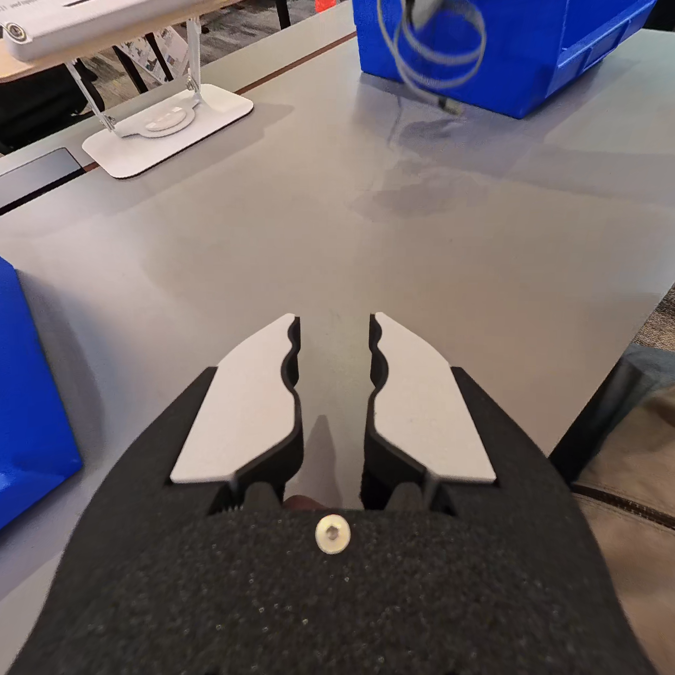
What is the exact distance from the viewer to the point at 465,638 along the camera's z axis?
3.9 centimetres

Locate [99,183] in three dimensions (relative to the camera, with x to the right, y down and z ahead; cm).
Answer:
(-30.6, -19.9, 36.5)

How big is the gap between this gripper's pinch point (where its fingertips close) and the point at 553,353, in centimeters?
15.2

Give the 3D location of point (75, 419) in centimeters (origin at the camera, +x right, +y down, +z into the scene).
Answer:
(-18.9, 5.9, 20.5)

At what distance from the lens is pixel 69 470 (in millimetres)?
175

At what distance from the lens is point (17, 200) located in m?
0.37

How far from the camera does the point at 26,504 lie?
0.15 meters

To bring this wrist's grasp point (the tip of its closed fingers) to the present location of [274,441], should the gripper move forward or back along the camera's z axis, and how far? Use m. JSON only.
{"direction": "back", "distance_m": 0.074}

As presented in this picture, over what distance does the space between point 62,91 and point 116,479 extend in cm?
192.5

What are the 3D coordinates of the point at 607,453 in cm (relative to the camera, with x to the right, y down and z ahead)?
(22.0, 9.5, 23.1)

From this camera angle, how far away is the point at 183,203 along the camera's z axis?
1.053 feet

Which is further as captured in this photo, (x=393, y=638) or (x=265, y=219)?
(x=265, y=219)

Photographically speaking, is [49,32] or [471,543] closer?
[471,543]

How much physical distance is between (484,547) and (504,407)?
0.491 feet

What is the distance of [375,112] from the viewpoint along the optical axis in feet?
1.22

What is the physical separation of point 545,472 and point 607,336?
0.19 metres

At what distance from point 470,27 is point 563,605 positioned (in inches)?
17.90

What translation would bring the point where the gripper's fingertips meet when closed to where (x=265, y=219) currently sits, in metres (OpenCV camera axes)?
(-0.073, -0.112, 0.148)

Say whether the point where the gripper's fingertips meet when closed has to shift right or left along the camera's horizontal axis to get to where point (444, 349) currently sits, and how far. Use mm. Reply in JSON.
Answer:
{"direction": "right", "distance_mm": 76}

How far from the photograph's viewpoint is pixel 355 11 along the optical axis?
375 mm

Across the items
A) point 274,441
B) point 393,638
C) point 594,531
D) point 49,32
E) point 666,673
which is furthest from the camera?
point 49,32

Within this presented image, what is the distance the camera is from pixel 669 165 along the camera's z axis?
0.26 m

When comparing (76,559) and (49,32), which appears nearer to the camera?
(76,559)

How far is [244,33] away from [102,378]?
164.54 inches

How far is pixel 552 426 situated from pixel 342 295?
163mm

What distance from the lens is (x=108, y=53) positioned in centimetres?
305.2

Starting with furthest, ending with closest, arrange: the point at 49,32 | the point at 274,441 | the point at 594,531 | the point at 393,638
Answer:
the point at 49,32 > the point at 594,531 > the point at 274,441 > the point at 393,638
